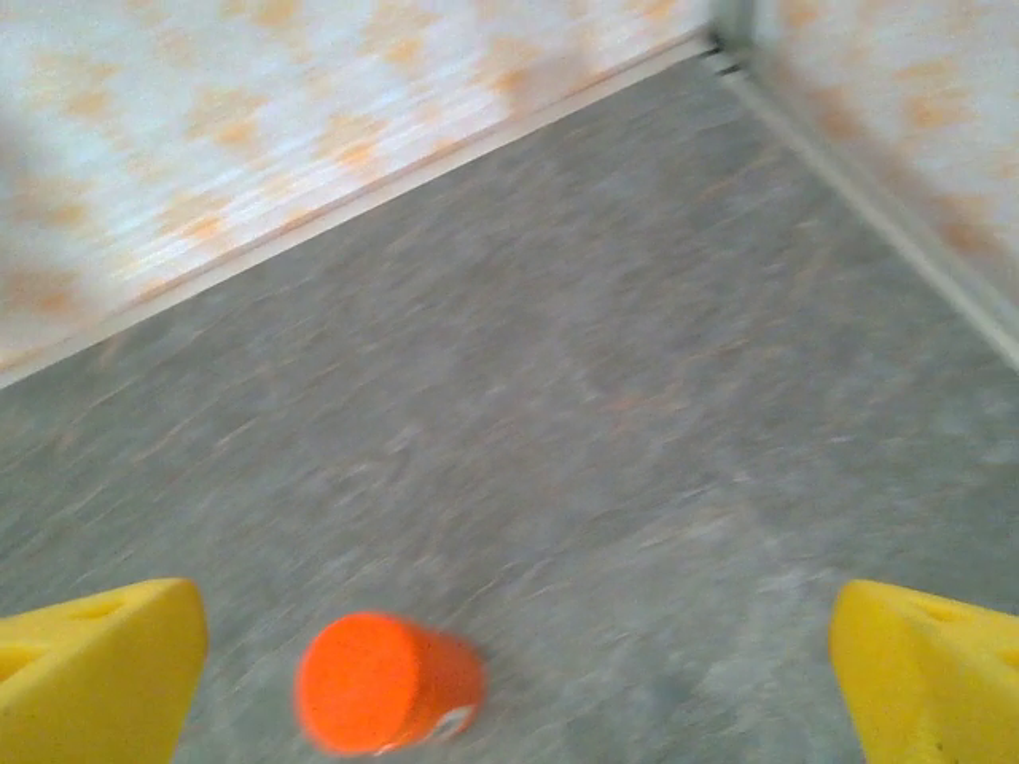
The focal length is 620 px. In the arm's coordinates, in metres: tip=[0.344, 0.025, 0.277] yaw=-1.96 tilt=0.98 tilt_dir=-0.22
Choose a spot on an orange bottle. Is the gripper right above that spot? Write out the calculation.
Orange bottle: at (386, 686)
Going straight down, the gripper lands at: (643, 684)
Error right in the picture: about -0.091 m
Error up in the picture: about -0.005 m
Picture right, in the arm's axes = (cos(yaw), sin(yaw)) = (cos(-1.96), sin(-1.96)) = (-0.379, -0.925)
Picture up, in the arm's axes = (-sin(yaw), cos(yaw)) = (0.925, -0.379)
Move = error right * picture right + error up * picture up = -0.091 * (-0.379, -0.925) + (-0.005) * (0.925, -0.379) = (0.030, 0.086) m
Target = tip + move = (0.344, 0.025) + (0.030, 0.086) = (0.374, 0.111) m
Distance to move = sqrt(0.030^2 + 0.086^2) = 0.091 m
Lined up (within 0.02 m)? 0.091 >= 0.02, so no
